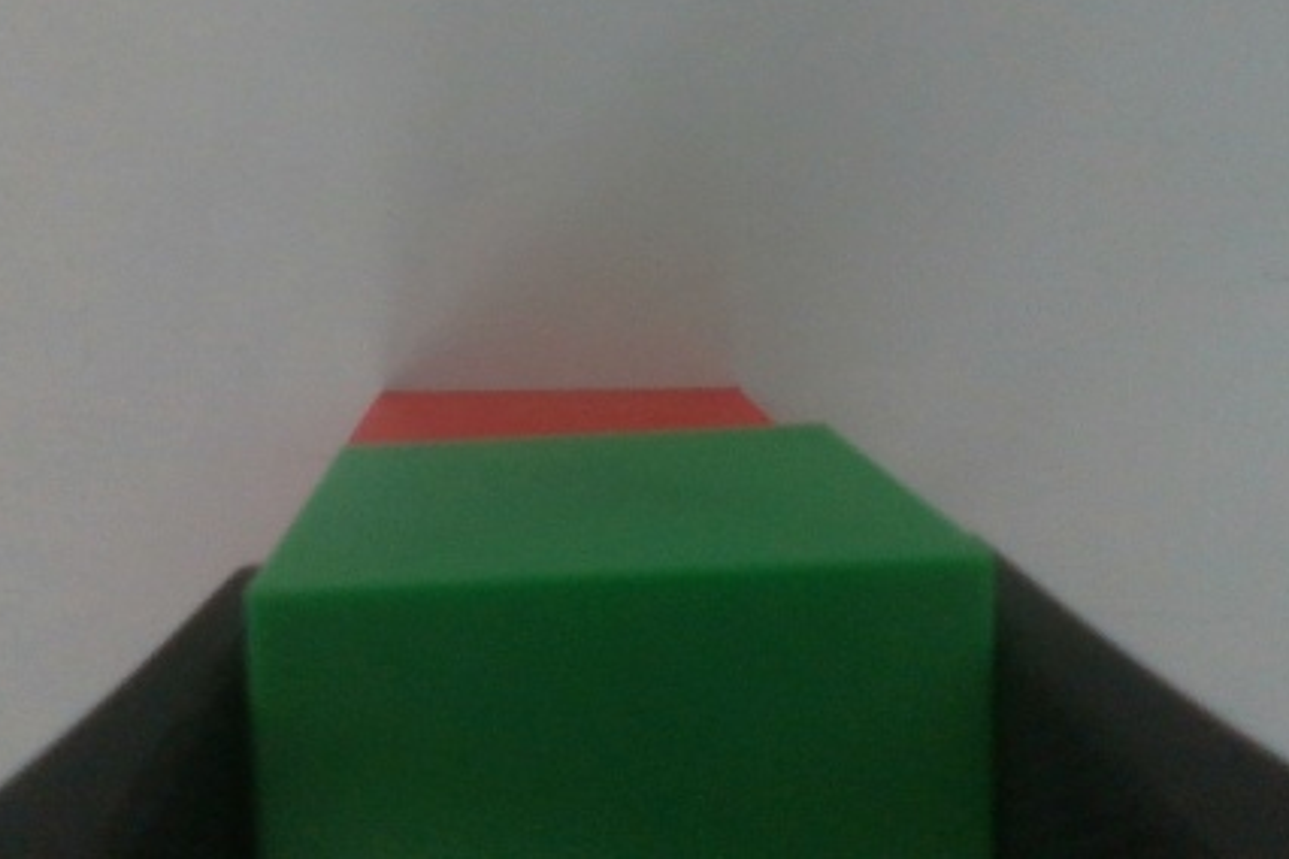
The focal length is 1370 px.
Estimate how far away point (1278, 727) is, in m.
0.195
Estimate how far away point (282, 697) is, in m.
0.096
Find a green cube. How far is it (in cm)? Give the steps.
Pixel: (624, 642)
Edges: (252, 642), (990, 642)
Size in the image = 990 - 252 = 738 px
Real size ≈ 5.3 cm
Distance from the camera = focal length * real size / size in the image = 1370 * 5.3 / 738 = 9.8 cm
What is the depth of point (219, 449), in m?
0.180
